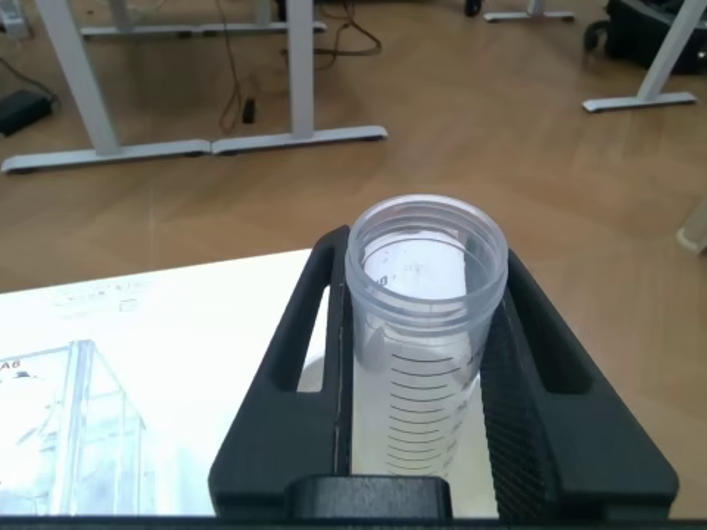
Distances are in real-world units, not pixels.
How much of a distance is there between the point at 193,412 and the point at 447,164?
4.897 feet

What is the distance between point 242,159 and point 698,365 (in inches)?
55.35

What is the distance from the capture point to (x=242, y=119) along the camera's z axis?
1.721 meters

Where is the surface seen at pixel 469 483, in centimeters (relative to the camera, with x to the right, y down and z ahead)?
(5.1, 9.7, 20.8)

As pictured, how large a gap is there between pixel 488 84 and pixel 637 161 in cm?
68.6

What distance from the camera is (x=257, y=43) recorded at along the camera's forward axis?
2160 millimetres

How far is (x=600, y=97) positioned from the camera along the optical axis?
79.17 inches

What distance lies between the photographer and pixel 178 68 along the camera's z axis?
195.8 cm

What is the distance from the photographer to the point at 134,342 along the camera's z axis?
0.847 ft

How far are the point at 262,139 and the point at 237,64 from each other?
0.616m

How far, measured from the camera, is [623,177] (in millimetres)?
1622

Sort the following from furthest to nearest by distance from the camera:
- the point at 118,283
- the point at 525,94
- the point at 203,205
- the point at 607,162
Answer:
the point at 525,94 → the point at 607,162 → the point at 203,205 → the point at 118,283

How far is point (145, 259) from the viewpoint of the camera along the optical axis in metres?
1.254

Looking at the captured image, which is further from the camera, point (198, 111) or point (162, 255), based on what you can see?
point (198, 111)

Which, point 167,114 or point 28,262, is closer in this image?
point 28,262

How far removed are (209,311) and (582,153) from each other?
1.759 meters

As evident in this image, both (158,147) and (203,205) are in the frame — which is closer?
(203,205)

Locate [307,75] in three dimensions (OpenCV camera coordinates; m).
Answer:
(-0.138, -0.570, 1.450)

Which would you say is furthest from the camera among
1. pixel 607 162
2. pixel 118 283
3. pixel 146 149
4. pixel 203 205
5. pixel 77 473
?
pixel 607 162

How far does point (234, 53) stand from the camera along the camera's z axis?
6.823ft

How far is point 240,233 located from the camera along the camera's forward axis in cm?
133.6

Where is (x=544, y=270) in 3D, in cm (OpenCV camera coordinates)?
(52.8, 1.5, 129.7)

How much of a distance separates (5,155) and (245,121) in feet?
2.432
